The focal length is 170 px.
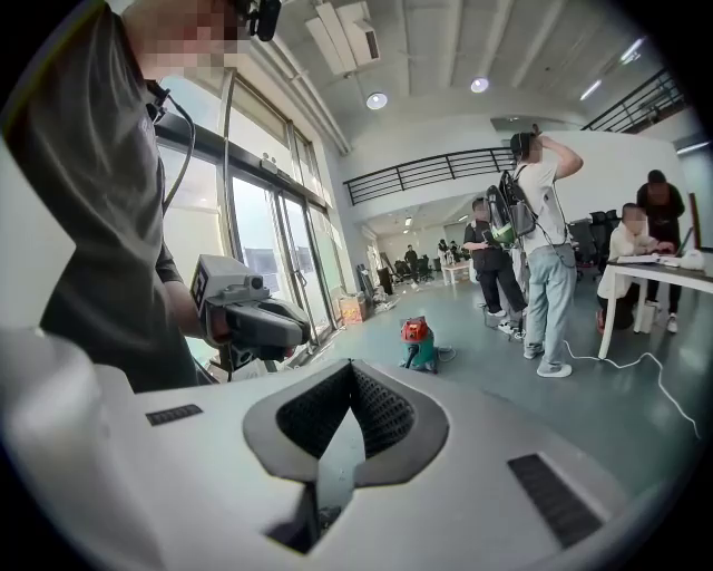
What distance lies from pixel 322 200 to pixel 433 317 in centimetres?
328.4

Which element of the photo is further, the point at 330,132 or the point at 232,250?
the point at 330,132

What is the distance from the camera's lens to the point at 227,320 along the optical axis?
183mm

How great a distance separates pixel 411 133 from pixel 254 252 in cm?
556.7

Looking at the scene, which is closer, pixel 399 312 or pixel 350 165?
pixel 399 312

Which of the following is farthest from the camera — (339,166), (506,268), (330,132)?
(339,166)

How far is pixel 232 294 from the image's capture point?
19.4 cm

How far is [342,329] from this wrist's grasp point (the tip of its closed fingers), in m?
3.084

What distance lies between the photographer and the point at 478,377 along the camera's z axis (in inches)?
42.13

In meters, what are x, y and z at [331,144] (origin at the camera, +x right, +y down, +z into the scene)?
(-0.665, -4.024, 4.210)

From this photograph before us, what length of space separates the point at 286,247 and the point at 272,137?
2.260 meters

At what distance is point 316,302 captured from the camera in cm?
272.4

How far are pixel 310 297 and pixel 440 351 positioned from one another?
6.366ft

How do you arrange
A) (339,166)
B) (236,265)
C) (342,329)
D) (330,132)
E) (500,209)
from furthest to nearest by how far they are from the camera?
(339,166), (330,132), (342,329), (500,209), (236,265)

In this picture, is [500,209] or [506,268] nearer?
[500,209]

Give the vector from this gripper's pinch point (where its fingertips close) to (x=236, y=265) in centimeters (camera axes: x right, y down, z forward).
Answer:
(-17.9, -7.5, 13.0)

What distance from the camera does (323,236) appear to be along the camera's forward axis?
348.3 cm

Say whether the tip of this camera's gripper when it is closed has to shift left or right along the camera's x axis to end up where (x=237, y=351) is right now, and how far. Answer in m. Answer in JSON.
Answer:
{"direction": "left", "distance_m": 0.153}

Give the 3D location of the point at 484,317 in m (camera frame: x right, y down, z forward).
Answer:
(1.822, 0.522, 1.998)

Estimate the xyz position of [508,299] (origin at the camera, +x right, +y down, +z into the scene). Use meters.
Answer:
(1.908, 0.240, 1.650)

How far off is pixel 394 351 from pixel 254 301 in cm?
194.6

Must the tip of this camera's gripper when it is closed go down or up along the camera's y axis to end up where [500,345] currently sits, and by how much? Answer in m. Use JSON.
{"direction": "down", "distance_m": 0.601}

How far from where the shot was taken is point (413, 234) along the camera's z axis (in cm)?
653.6

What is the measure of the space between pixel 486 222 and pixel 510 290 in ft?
2.871

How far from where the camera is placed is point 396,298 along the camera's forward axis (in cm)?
454.5

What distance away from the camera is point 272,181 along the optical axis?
80.72 inches

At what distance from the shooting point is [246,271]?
0.780 feet
